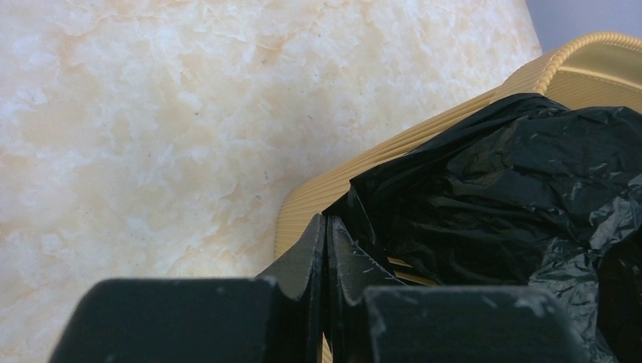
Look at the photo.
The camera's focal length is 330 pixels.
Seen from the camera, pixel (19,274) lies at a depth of 26.9 centimetres.
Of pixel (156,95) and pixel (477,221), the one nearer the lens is pixel (477,221).
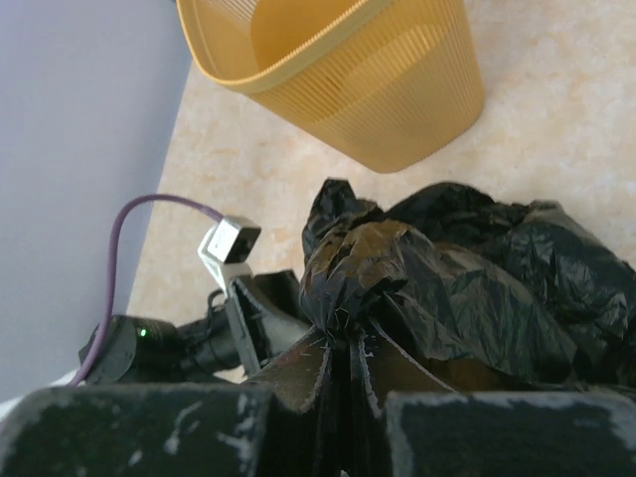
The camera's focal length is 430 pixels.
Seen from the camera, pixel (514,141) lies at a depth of 52.5 centimetres.
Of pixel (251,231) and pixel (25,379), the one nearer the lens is pixel (251,231).
